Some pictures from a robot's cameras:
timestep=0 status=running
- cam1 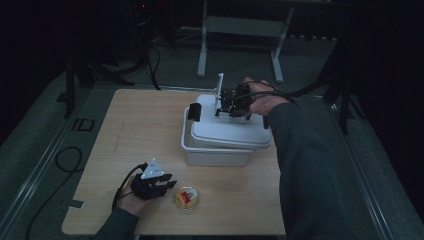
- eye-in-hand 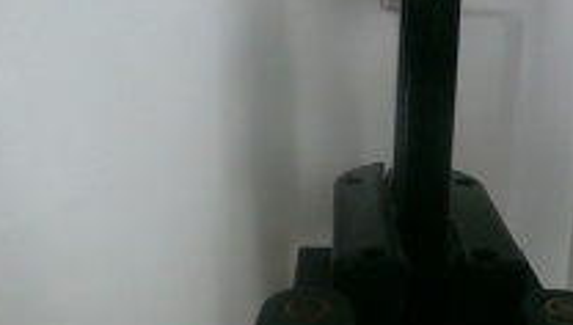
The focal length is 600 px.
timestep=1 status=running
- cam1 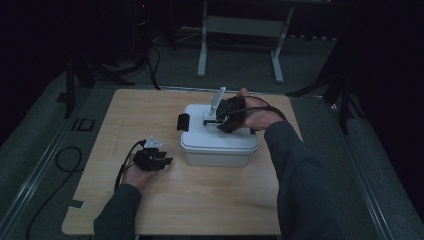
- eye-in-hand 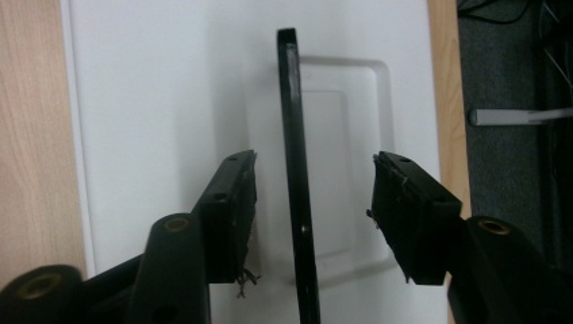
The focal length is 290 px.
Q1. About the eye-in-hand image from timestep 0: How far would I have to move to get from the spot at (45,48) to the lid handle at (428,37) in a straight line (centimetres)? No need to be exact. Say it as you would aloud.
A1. Thirteen centimetres

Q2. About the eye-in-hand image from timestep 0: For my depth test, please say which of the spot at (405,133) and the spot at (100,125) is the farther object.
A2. The spot at (100,125)

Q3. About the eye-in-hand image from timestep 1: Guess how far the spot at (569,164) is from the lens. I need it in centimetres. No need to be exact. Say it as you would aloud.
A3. One hundred forty-five centimetres

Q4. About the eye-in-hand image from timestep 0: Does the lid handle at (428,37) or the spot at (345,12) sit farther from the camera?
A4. The spot at (345,12)

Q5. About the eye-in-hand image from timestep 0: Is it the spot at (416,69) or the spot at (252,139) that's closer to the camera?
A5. The spot at (416,69)

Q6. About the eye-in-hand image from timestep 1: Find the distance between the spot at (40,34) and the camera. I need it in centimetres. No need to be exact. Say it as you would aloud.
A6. Twenty-two centimetres

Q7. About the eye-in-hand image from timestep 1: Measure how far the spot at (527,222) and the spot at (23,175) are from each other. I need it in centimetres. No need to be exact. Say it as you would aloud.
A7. One hundred seventy-eight centimetres

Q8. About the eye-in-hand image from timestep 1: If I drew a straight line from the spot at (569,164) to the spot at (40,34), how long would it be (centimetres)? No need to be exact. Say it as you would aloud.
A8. Two hundred three centimetres

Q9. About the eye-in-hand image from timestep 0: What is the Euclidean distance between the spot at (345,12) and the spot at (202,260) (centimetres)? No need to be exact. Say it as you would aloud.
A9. Nine centimetres

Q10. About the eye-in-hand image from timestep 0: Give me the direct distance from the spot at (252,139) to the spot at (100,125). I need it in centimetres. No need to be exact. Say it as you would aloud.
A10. Four centimetres

